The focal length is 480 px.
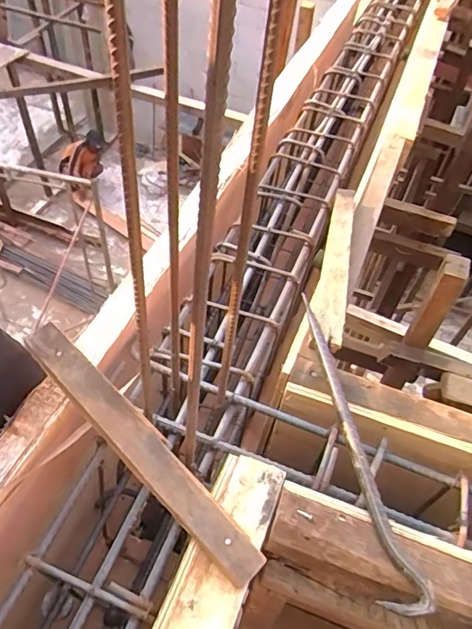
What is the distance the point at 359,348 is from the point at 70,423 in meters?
0.953

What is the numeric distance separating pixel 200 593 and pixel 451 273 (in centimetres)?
77.4

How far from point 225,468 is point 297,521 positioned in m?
0.094

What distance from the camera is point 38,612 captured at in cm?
60.7

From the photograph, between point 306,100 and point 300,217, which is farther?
point 306,100

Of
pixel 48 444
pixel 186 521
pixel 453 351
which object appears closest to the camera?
pixel 186 521

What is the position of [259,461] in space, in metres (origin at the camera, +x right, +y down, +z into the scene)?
(0.026, 0.163, 0.534)

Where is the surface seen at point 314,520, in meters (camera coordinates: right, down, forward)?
(0.079, 0.209, 0.489)

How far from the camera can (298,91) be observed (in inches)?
42.99

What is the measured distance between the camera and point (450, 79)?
2.447m

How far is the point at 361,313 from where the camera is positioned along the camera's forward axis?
125.8cm

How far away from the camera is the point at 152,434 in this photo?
49.9cm

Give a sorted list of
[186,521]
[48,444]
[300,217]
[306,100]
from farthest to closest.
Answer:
[306,100] → [300,217] → [48,444] → [186,521]

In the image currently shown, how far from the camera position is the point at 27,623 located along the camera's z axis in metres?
0.599

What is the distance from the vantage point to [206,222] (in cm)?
28.2

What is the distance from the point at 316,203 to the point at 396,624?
646mm

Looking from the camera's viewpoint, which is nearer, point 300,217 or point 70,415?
point 70,415

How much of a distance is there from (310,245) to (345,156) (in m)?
0.293

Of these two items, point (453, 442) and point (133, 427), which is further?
point (453, 442)

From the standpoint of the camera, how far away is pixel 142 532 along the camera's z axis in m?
0.851

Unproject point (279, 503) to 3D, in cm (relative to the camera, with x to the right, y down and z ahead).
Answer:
(4.6, 19.6, 50.0)

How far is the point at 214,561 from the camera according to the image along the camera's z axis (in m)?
0.463

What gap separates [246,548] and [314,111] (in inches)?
36.77
